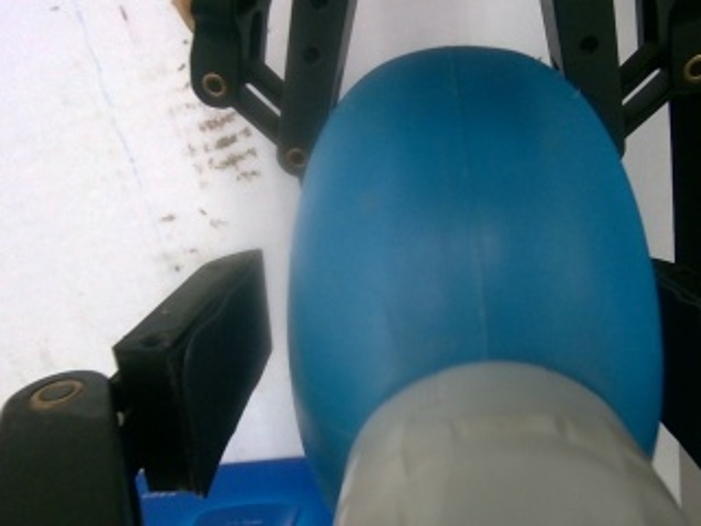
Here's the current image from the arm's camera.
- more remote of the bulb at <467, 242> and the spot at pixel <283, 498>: The spot at pixel <283, 498>
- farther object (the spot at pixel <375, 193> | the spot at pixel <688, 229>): The spot at pixel <688, 229>
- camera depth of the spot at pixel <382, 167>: 6.7 centimetres
